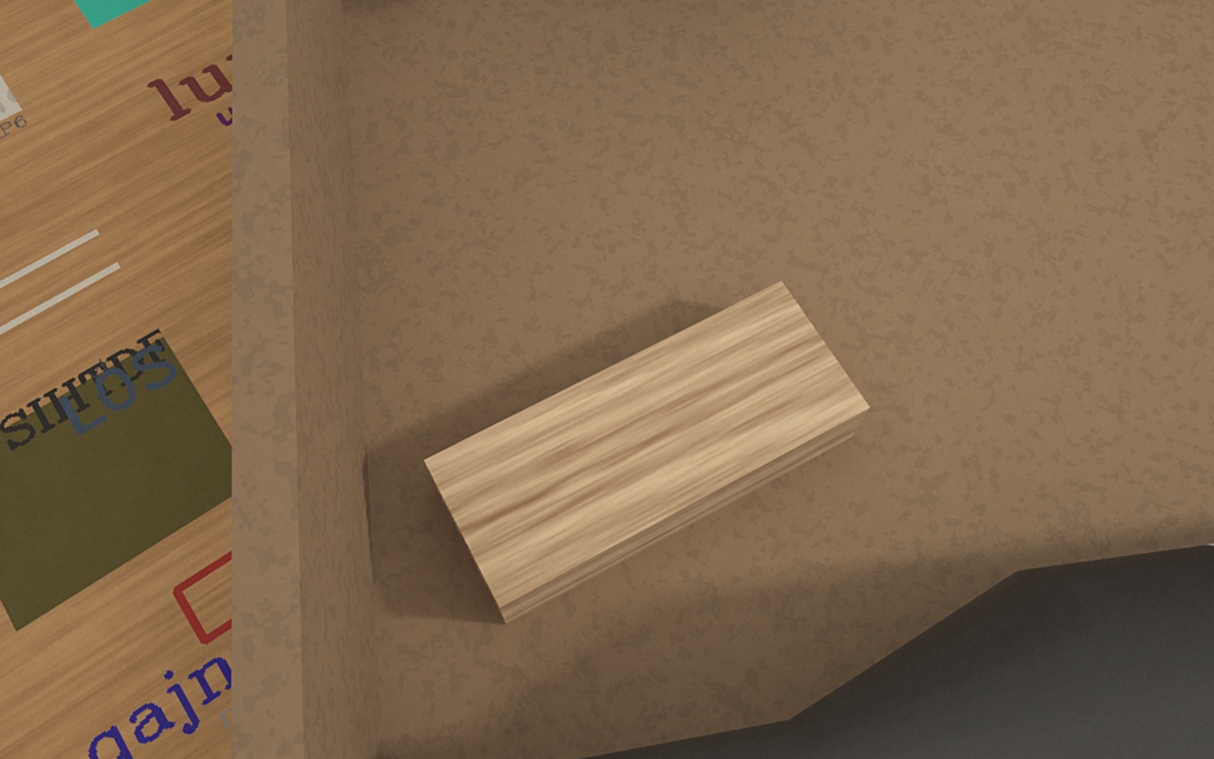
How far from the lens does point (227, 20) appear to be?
0.329m

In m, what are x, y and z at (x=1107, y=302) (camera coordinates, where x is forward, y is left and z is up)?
(0.290, -0.134, 0.021)

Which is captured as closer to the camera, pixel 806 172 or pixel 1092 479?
pixel 1092 479

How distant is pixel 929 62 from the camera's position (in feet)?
1.055

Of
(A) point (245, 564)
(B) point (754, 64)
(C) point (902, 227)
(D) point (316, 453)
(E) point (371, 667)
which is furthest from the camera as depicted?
(B) point (754, 64)

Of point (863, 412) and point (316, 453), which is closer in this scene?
point (316, 453)

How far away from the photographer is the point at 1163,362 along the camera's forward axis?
283mm

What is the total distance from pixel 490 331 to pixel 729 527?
8.0cm

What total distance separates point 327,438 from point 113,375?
0.303 ft

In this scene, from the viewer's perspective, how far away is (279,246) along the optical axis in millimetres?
212

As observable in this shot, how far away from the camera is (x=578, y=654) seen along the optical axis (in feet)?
0.826

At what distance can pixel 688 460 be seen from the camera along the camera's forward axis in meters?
0.250

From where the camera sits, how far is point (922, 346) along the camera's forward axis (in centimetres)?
28.4

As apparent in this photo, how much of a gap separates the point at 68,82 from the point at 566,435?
0.192m

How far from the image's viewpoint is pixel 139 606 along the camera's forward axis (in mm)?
258

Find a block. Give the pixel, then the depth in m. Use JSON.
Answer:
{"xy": [645, 449], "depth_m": 0.251}

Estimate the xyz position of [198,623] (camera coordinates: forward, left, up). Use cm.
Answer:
(25.7, 9.7, -5.8)

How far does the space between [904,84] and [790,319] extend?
99 mm
